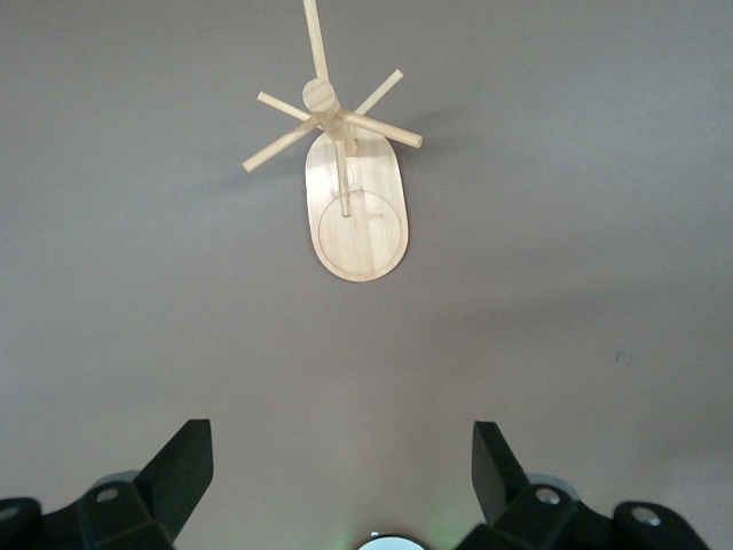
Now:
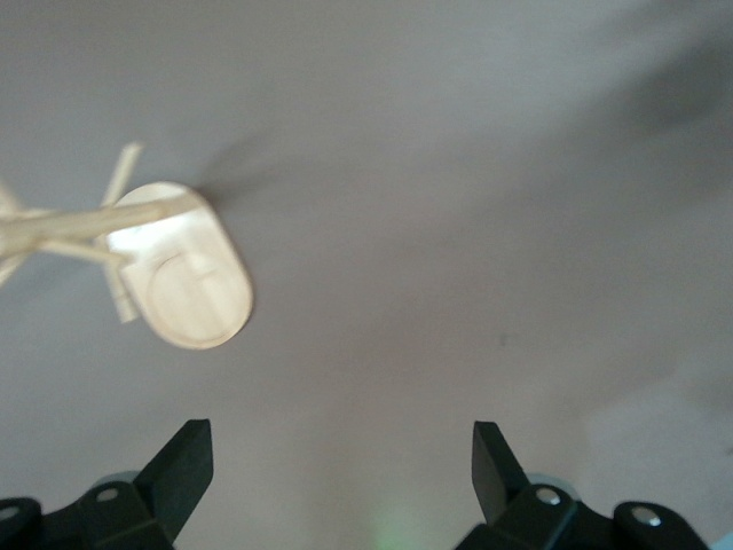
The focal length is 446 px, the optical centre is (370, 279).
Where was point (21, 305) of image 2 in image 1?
[211, 198]
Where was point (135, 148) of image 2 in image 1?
[399, 76]
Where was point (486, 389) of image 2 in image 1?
[587, 399]
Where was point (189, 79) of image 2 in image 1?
[416, 46]
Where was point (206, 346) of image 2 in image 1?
[353, 279]
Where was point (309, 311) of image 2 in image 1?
[451, 275]
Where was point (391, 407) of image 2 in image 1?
[494, 388]
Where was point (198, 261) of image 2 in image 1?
[372, 202]
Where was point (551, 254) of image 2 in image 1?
[687, 288]
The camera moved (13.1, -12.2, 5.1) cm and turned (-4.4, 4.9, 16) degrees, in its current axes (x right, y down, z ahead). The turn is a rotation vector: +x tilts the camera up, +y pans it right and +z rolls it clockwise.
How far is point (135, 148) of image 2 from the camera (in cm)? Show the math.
In image 1: (399, 76)
Lens distortion: small
With the camera's turn undone = (399, 76) rotated by (4.4, -4.9, -16) degrees = (297, 38)
Parallax in x = 297 - 135 = 162 px
Pixels from centre = 297 - 370 = -73 px
Depth = (focal length * move right - pixels from centre * move ahead) / parallax = (446 * 13.1 - (-73) * 5.1) / 162 = (5842.6 - (-372.3)) / 162 = 6214.9 / 162 = 38.4 cm
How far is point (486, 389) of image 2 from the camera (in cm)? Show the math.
In image 1: (587, 399)
Lens distortion: small
With the camera's turn undone = (587, 399) rotated by (4.4, -4.9, -16) degrees = (558, 304)
Parallax in y = 304 - 389 = -85 px
Pixels from centre = 304 - 279 = 25 px
Depth = (focal length * move down - pixels from centre * move ahead) / parallax = (446 * (-12.2) - 25 * 5.1) / (-85) = (-5441.2 - 127.5) / (-85) = -5568.7 / (-85) = 65.5 cm
